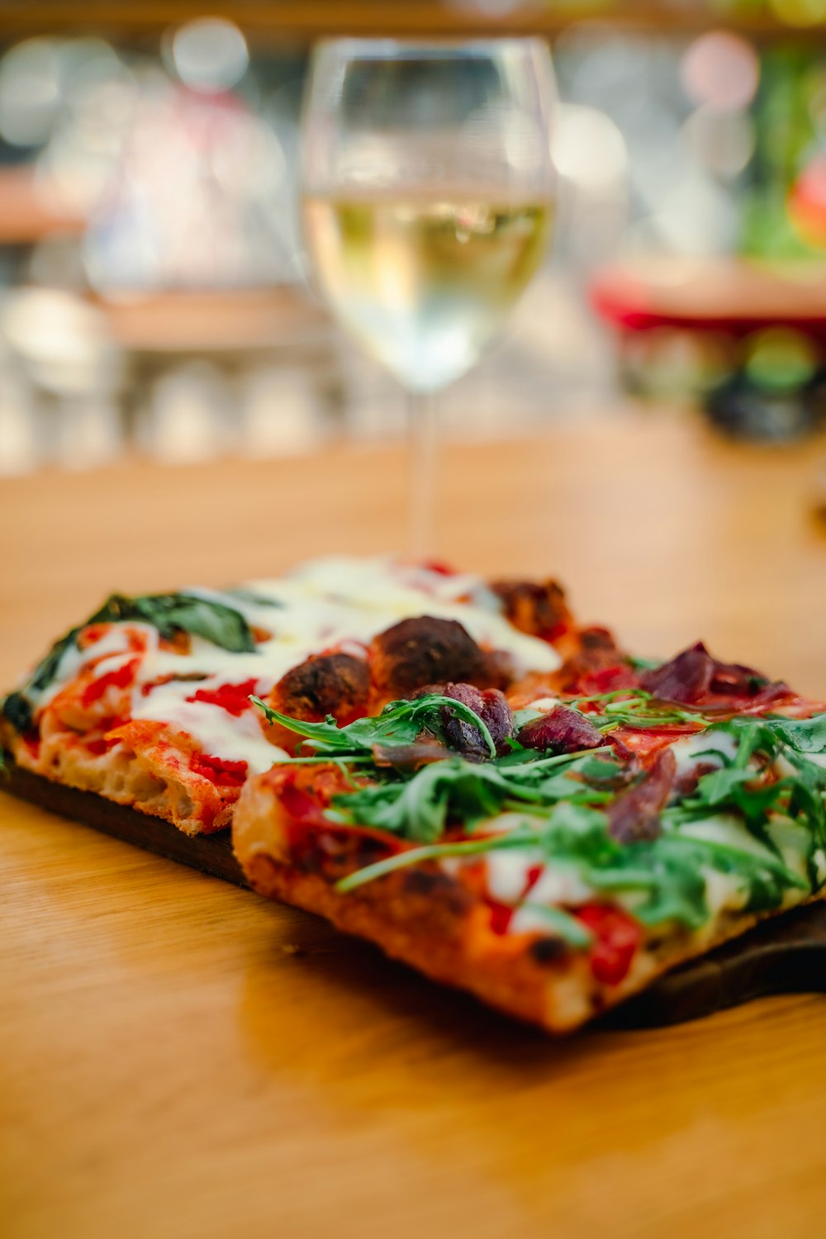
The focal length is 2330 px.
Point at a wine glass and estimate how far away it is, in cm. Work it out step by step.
Pixel: (424, 206)
Edge pixels: (414, 552), (432, 42)
Size in pixels = sqrt((432 - 414)**2 + (552 - 42)**2) = 510 px
Physical size ~ 17.1 cm
Distance from the camera = focal length * physical size / size in pixels = 2330 * 17.1 / 510 = 78.1 cm
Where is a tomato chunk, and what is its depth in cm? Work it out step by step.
Pixel: (610, 941)
Edge pixels: (602, 904), (618, 984)
Size in pixels = sqrt((618 - 602)**2 + (984 - 904)**2) = 82 px
Physical size ~ 1.8 cm
Distance from the camera = focal length * physical size / size in pixels = 2330 * 1.8 / 82 = 51.1 cm
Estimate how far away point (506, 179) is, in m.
0.782
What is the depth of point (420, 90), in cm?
76.6
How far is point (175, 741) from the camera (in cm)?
60.1
